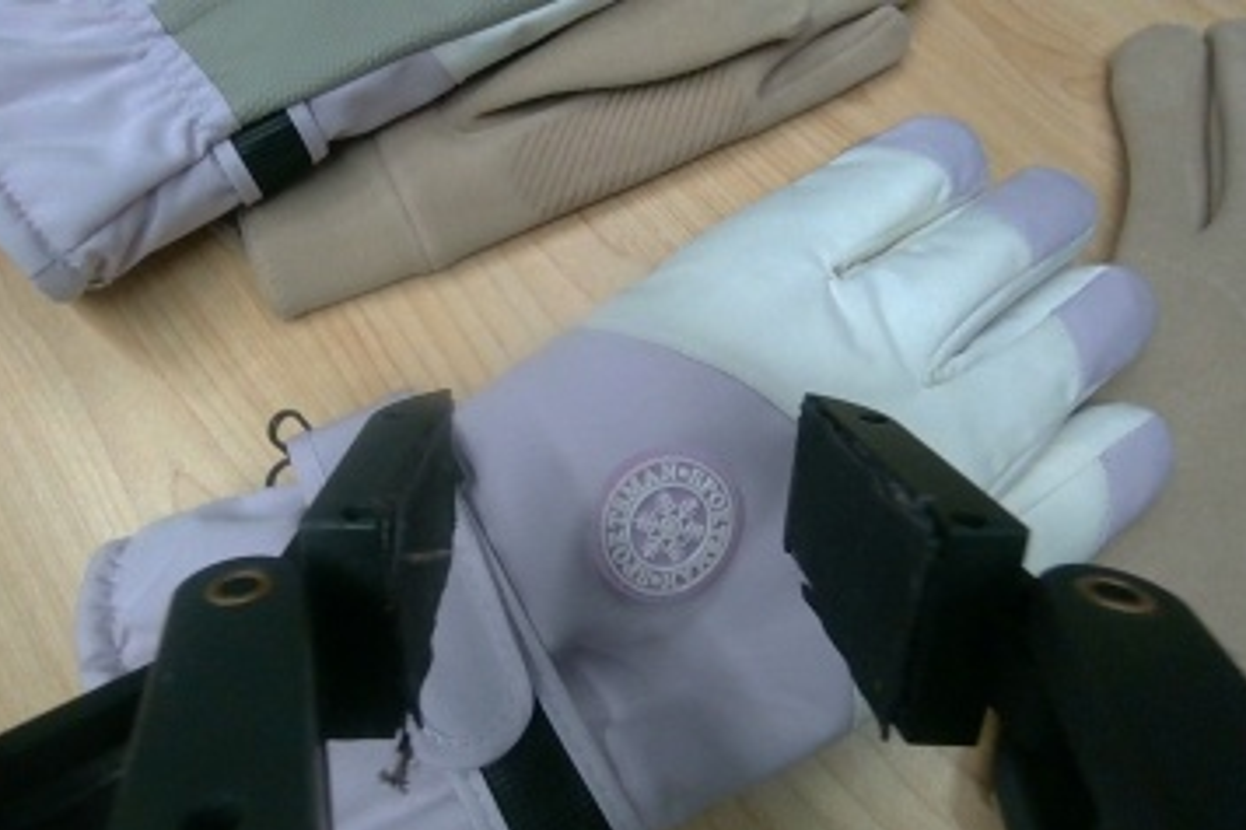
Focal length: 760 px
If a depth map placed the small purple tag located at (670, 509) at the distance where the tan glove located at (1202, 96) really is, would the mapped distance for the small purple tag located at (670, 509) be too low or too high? too high
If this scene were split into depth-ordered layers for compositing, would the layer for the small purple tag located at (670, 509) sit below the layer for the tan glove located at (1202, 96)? no
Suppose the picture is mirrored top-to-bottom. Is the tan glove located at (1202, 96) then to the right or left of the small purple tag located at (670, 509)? right
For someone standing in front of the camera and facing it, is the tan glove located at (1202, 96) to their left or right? left
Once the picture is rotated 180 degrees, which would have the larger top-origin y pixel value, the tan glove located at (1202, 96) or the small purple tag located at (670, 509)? the tan glove
